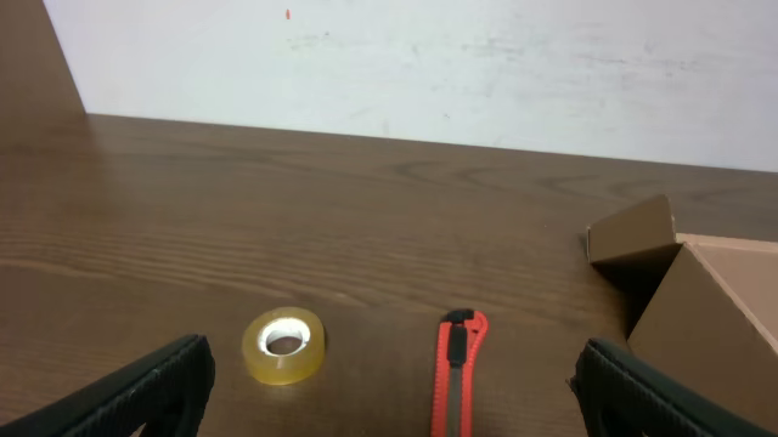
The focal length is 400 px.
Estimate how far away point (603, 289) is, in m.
0.357
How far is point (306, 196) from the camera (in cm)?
46.9
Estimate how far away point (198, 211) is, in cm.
43.3
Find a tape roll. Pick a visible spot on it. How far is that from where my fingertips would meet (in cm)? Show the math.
Where the fingertips would meet: pixel (388, 358), depth ≈ 9.5 cm
Tape roll: pixel (276, 369), depth ≈ 26.0 cm
Ahead = object depth - fingertip depth = 26.0 - 9.5 = 16.5 cm
Right of the fingertips ≈ -7.6 cm
Down from the fingertips ≈ 6.6 cm
Distance = √(ahead² + right² + down²) = √(16.5² + (-7.6)² + 6.6²) = 19.3 cm
